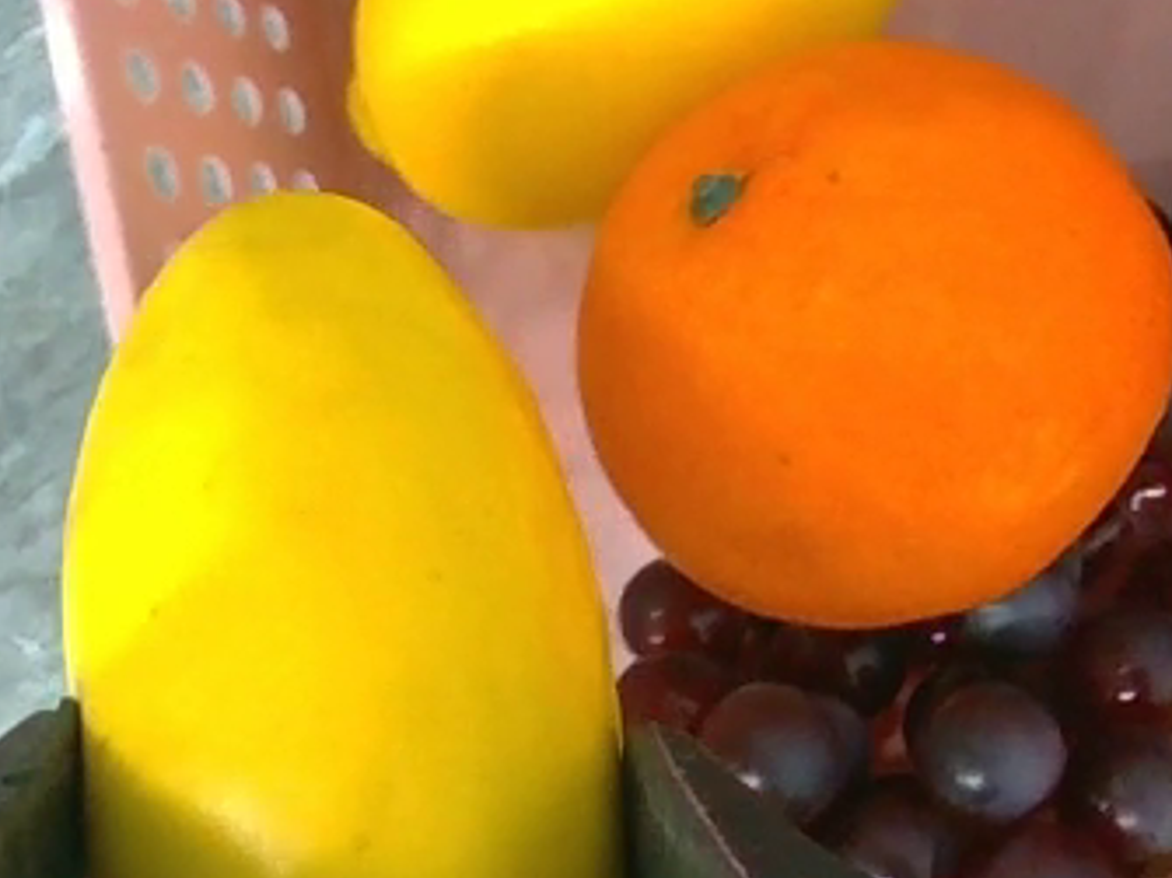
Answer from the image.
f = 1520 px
Of the dark round fruit at (991, 743) and the orange ball, the larger object in real life is the orange ball.
For the dark round fruit at (991, 743) versus the orange ball in the camera frame, the vertical direction is down.
